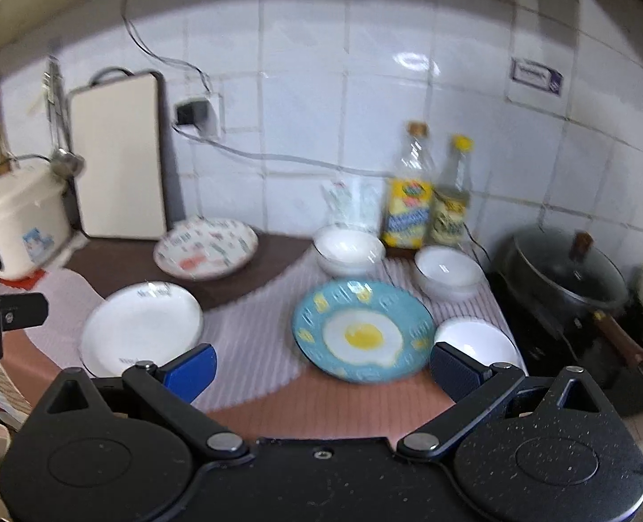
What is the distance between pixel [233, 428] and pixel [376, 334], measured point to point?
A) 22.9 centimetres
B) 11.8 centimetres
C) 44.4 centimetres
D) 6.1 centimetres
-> A
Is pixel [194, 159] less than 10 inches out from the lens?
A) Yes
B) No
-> B
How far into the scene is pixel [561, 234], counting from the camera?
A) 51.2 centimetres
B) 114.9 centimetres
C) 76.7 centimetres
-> A
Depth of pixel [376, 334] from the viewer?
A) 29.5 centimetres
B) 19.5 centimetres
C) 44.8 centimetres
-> C
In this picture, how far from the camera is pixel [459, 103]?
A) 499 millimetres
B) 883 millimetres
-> A
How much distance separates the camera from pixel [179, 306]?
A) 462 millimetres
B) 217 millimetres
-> A
